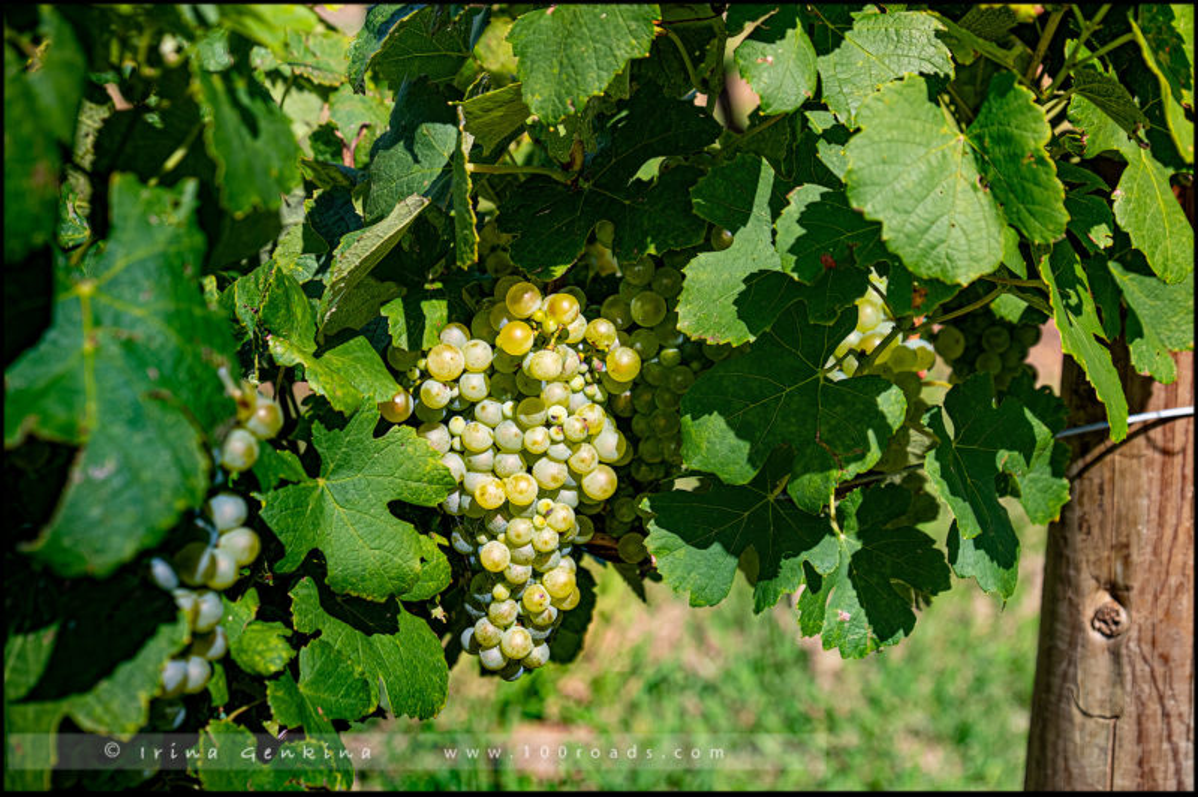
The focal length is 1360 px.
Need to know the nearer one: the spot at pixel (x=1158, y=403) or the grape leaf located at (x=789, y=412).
The grape leaf located at (x=789, y=412) is the nearer one.
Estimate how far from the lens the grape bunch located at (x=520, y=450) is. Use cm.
It's 56.2 cm away.
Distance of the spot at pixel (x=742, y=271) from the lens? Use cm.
About 53.7 cm.
